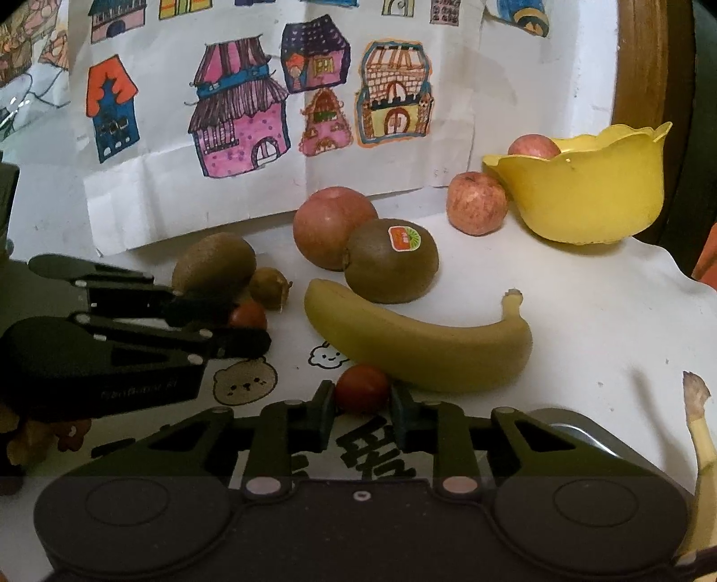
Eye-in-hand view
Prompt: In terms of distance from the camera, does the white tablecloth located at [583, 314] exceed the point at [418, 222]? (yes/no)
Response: no

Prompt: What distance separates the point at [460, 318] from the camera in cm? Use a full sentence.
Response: The estimated depth of the point at [460, 318] from the camera is 22.3 cm.

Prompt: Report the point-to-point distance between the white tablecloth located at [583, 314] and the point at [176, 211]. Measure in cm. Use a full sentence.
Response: The estimated distance from the point at [176, 211] to the white tablecloth located at [583, 314] is 32.8 cm.

